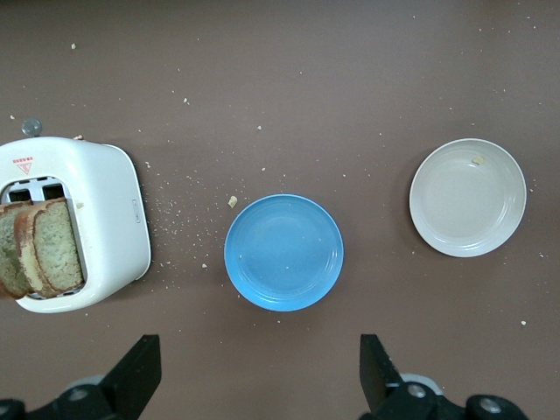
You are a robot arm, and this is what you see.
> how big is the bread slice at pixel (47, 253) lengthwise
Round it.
11 cm
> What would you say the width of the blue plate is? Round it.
20 cm
